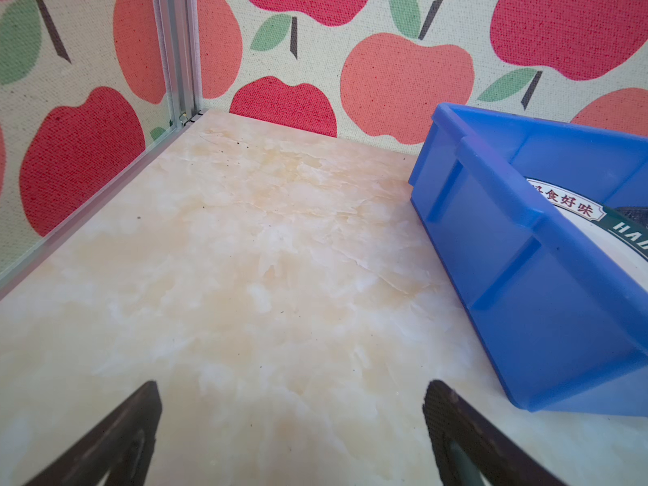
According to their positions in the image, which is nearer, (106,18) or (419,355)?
(419,355)

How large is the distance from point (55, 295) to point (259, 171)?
213mm

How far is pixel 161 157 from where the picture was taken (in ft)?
0.939

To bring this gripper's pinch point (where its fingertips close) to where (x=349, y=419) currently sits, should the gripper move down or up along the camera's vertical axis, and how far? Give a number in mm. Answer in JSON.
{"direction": "down", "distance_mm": 45}

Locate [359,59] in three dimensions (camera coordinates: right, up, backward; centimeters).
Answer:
(4.9, 24.7, -39.5)

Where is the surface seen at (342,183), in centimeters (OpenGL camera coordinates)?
(2.0, 6.7, -33.2)

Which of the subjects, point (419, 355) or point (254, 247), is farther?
point (254, 247)

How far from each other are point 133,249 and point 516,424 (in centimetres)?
28.4

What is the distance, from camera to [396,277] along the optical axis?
24.3 centimetres

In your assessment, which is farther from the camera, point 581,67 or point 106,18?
point 581,67

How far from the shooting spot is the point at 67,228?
0.817 feet

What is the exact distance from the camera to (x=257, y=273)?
212 mm

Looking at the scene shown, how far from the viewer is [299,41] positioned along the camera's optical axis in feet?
1.254

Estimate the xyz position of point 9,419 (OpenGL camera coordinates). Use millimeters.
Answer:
(-153, -80, -117)

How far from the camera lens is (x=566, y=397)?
0.516 ft

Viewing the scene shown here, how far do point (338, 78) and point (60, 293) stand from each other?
0.411 m

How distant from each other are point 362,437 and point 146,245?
0.196m

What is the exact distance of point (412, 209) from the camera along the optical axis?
0.325 meters

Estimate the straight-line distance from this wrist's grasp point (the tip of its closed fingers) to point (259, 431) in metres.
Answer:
0.070

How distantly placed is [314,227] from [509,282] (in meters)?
0.154

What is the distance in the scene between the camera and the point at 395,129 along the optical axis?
45.2 centimetres

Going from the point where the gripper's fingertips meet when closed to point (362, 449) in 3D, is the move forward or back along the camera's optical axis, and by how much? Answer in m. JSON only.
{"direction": "forward", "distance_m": 0.057}

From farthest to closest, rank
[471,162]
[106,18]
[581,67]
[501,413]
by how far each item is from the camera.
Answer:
1. [581,67]
2. [106,18]
3. [471,162]
4. [501,413]

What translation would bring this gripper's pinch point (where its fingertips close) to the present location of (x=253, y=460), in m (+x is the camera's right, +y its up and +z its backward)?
(-0.024, -0.052, -0.040)

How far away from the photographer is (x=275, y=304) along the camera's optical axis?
198 millimetres

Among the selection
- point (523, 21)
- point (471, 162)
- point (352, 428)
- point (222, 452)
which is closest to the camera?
point (222, 452)

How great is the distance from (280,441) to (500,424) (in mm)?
134
